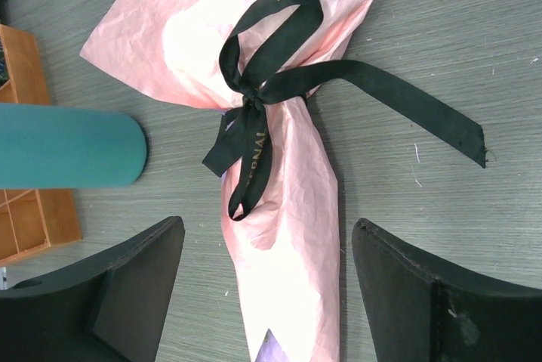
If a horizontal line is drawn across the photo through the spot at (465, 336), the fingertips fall above it.
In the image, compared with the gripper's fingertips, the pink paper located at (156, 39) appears higher.
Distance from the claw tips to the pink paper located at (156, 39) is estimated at 21.3 centimeters.
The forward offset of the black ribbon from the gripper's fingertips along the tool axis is 12.7 centimeters.
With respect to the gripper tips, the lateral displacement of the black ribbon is 2.1 centimeters left.
